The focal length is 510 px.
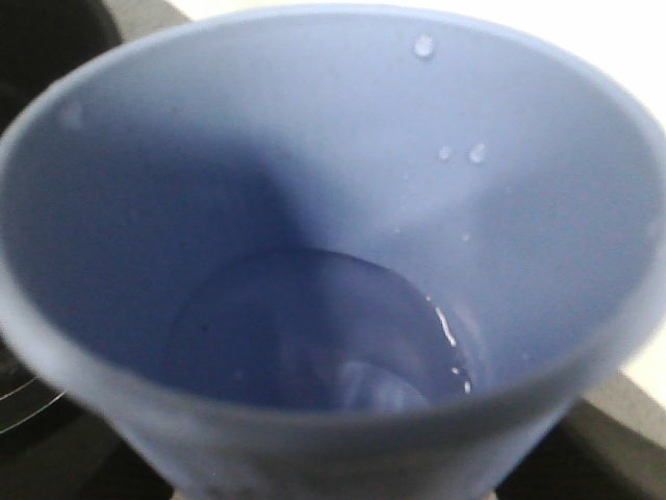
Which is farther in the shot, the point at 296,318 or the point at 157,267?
the point at 296,318

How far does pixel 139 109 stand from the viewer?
9.6 centimetres

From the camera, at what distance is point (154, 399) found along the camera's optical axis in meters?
0.05

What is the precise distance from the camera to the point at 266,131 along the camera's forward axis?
0.12 metres

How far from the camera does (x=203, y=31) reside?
0.317 ft

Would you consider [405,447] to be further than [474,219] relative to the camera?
No

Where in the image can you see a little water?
(343,354)

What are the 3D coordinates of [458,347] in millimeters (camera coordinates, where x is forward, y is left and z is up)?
(138, -33, -29)

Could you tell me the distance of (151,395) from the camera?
54 millimetres

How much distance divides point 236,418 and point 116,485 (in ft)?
0.14

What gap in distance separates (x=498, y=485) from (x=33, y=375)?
21.8cm

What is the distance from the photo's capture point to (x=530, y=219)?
103 millimetres

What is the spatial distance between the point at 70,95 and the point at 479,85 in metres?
0.07

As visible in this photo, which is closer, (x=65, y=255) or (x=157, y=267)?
(x=65, y=255)

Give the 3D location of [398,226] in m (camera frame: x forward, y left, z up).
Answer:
(0.139, -0.017, 0.003)

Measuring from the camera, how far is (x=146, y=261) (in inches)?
4.38

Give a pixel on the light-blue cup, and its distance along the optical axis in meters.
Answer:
(333, 261), 0.151 meters

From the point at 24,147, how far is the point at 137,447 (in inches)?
1.79

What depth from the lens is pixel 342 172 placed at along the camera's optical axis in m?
0.13
